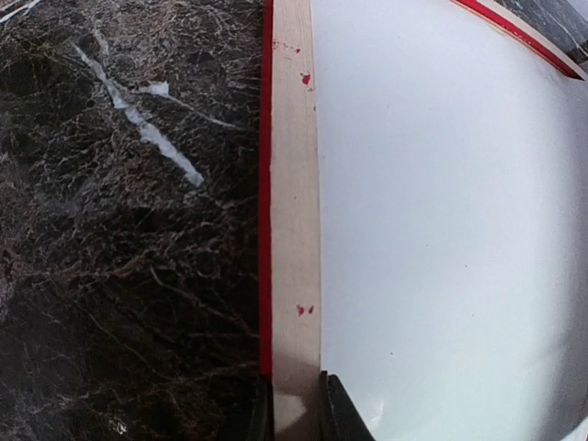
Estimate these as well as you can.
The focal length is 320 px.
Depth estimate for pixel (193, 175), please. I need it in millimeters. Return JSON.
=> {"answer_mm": 106}
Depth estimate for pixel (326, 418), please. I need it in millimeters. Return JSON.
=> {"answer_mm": 70}
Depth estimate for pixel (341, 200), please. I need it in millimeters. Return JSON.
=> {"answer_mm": 115}
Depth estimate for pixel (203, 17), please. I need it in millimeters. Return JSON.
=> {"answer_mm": 114}
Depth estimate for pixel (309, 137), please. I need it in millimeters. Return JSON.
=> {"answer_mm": 108}
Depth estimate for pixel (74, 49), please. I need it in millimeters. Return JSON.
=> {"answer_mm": 98}
